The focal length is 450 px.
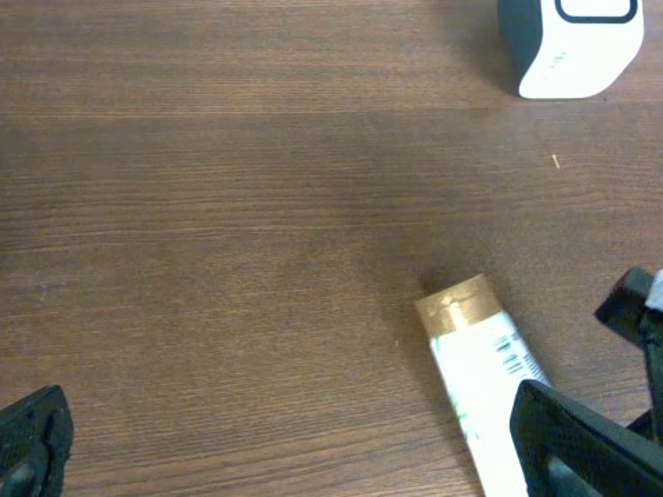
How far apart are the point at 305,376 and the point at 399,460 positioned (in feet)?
0.26

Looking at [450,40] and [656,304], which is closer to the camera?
[656,304]

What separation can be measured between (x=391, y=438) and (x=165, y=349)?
15.9 cm

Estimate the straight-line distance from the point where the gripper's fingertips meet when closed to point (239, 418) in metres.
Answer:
0.21

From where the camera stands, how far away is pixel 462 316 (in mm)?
291

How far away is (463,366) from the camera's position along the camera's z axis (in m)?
0.28

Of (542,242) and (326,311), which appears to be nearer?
(326,311)

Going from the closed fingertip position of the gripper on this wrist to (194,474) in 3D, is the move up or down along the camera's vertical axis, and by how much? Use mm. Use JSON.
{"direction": "down", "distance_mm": 103}

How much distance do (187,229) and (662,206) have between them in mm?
394

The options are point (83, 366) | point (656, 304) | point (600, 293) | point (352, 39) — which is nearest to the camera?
point (656, 304)

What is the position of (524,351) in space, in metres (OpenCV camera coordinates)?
(0.119, 0.064, 0.287)

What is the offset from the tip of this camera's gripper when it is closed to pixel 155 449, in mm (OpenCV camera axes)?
(-99, 90, 171)

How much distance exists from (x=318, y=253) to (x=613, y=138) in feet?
0.97

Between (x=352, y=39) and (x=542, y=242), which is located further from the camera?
(x=352, y=39)

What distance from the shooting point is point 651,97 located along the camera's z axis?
0.45m

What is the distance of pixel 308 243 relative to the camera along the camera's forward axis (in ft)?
1.09

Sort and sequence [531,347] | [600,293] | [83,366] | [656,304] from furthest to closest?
1. [600,293]
2. [531,347]
3. [83,366]
4. [656,304]

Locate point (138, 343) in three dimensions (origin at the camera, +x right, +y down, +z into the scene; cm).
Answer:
(-12.7, 6.3, 28.6)

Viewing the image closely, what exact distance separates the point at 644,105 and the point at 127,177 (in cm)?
46.7

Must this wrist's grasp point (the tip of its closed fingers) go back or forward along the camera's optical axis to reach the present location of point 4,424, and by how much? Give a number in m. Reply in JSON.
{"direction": "back", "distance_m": 0.024}

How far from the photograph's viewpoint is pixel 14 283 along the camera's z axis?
0.28m

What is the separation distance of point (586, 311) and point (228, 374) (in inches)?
10.57

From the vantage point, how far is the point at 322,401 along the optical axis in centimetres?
29.4

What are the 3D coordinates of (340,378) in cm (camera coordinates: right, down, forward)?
(0.6, 8.7, 30.1)

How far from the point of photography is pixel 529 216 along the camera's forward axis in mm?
375

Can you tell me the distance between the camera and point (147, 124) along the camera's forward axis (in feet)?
1.14

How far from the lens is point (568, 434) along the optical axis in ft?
0.26
